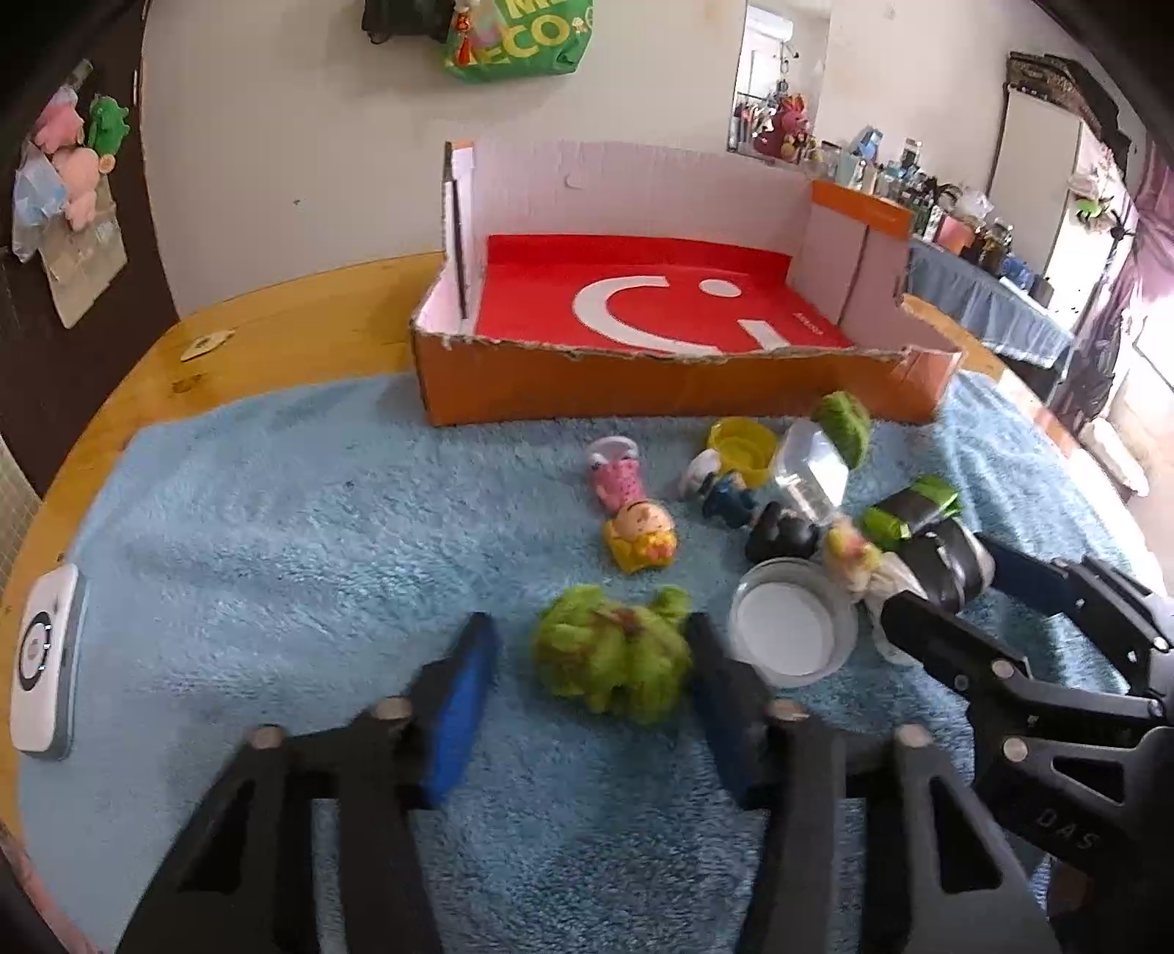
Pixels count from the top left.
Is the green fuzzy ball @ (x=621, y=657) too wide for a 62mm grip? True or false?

false

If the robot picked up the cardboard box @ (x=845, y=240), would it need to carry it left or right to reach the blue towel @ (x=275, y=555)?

left

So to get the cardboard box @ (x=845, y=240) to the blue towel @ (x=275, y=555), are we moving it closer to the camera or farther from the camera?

closer

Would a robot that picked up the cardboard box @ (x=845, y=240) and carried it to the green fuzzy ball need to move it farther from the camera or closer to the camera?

closer

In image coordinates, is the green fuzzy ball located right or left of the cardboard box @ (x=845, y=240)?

left

